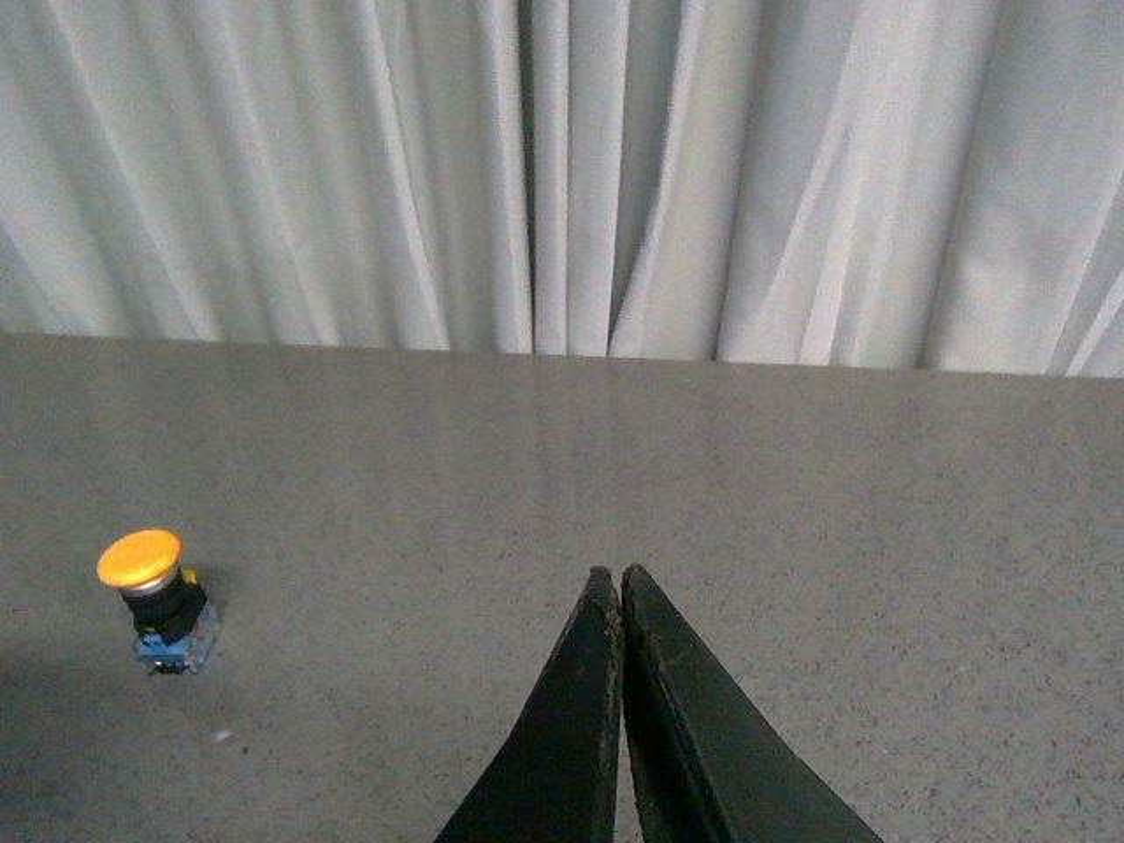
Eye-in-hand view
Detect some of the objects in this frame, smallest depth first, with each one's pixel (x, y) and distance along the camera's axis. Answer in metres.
yellow and black toy: [174, 620], 0.358 m
white curtain: [879, 183], 0.546 m

